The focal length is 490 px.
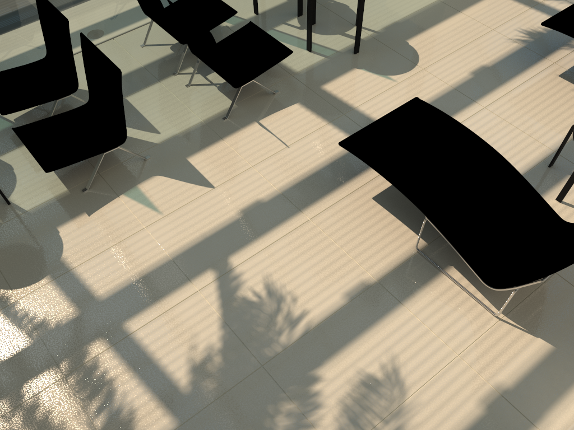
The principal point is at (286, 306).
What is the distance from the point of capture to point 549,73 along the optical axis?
16.8ft

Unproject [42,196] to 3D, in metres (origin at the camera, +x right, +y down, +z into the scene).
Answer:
(-2.18, -0.98, 4.35)

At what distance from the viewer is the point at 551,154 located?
450 cm

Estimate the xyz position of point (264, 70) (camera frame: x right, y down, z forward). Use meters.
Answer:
(-0.22, -2.28, 4.73)

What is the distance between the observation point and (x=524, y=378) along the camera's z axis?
338 centimetres

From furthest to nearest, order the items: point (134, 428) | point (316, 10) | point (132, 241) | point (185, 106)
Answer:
point (316, 10) > point (185, 106) > point (132, 241) > point (134, 428)

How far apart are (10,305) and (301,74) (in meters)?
3.64

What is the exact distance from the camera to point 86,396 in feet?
11.1

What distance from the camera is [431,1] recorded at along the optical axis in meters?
5.86

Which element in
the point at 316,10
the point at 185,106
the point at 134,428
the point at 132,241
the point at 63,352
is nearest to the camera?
the point at 134,428

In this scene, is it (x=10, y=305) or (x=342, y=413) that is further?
(x=10, y=305)

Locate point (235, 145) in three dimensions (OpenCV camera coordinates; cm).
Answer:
(-49, -152, 463)

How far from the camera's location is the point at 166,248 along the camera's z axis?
4.02 m

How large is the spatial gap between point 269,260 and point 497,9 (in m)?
4.44

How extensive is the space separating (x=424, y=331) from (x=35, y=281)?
9.99 feet

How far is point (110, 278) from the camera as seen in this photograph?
12.7 ft

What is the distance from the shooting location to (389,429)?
3220 millimetres

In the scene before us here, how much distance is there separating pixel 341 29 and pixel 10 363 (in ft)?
16.0

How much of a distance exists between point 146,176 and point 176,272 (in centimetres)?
114

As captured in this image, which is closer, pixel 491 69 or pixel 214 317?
pixel 214 317

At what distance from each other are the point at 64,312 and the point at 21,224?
105cm

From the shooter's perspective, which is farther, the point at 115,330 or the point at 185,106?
the point at 185,106

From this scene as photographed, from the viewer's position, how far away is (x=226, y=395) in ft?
11.0
